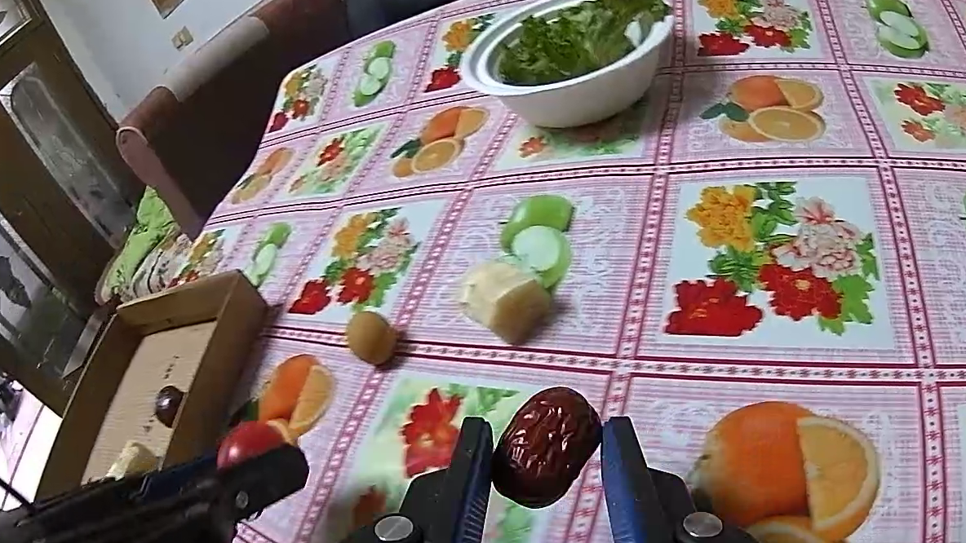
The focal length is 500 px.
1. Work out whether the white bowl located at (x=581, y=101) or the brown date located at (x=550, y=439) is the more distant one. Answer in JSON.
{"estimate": "white bowl"}
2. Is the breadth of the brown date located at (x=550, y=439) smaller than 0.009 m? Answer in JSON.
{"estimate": false}
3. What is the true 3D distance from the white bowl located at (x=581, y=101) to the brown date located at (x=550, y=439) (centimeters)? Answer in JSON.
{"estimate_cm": 22.8}
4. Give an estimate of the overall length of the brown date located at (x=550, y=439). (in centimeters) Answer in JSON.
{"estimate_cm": 3.1}
